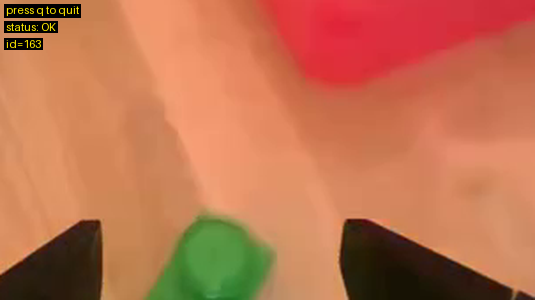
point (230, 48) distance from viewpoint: 9.9 inches
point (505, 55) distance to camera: 10.2 inches
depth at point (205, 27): 10.1 inches
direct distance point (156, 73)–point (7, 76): 2.6 inches
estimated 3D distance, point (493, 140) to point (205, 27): 5.0 inches
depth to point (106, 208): 8.6 inches
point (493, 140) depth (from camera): 9.5 inches
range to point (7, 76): 9.4 inches
